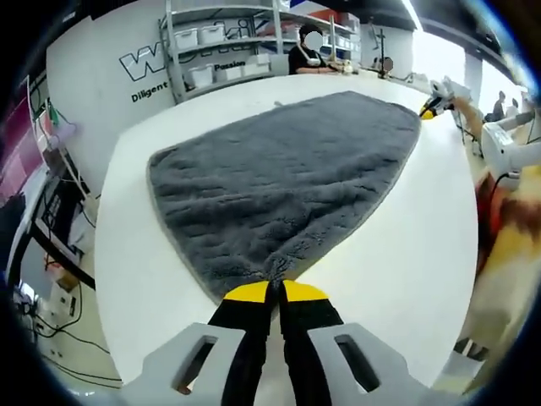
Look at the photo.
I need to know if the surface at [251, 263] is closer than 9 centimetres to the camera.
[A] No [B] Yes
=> [A]
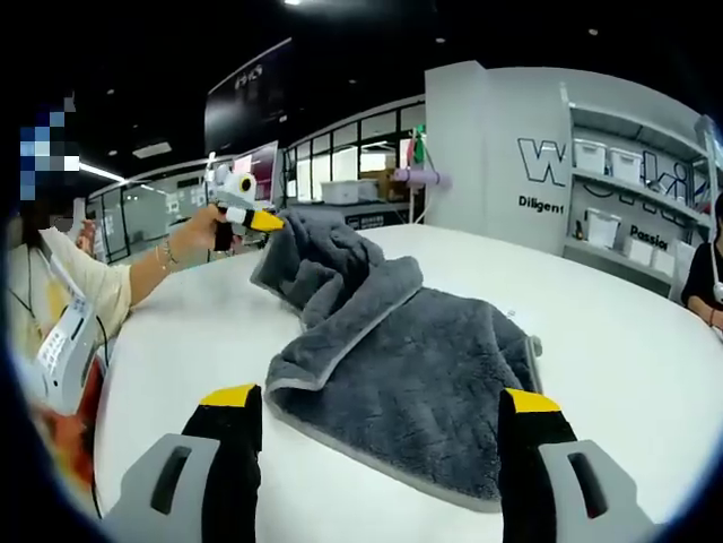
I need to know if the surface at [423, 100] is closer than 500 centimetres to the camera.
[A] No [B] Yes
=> [B]
